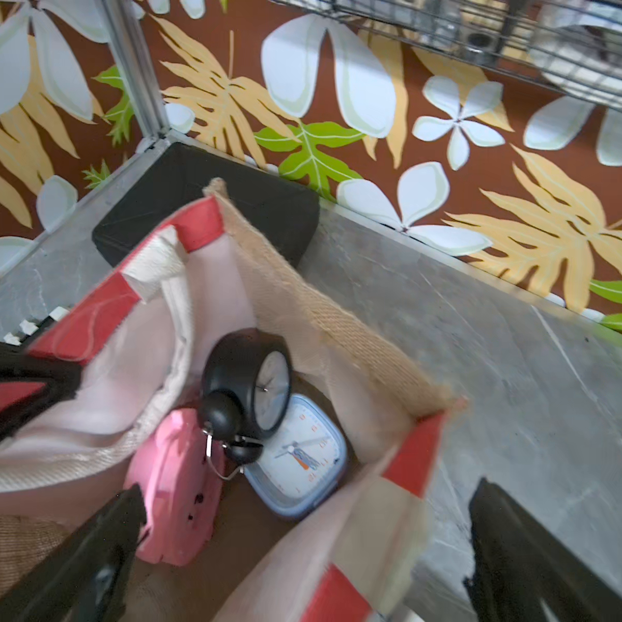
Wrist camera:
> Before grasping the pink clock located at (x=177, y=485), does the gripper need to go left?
yep
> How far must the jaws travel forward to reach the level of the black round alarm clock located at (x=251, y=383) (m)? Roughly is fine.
Still 0.16m.
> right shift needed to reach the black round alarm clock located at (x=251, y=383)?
nope
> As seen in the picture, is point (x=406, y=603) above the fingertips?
Nope.
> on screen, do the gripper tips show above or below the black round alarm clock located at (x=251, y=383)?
The gripper tips appear below the black round alarm clock located at (x=251, y=383) in the shot.
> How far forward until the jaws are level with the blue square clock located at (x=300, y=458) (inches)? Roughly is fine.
The blue square clock located at (x=300, y=458) is 7in ahead.
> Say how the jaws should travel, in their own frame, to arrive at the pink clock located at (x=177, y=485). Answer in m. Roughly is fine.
Measured from the fingertips in gripper coordinates, the pink clock located at (x=177, y=485) lies 0.09m to the left, 0.13m down and 0.11m forward.
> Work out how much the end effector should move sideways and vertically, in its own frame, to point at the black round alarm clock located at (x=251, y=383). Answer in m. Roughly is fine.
To line the gripper up with the black round alarm clock located at (x=251, y=383) in its own frame, it should move 0.04m to the left and 0.08m down.
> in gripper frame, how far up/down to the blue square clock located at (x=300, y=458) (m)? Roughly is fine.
In the tool frame, the vertical correction needed to align with the blue square clock located at (x=300, y=458) is 0.18m down.
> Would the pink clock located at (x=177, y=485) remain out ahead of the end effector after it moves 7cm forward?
yep
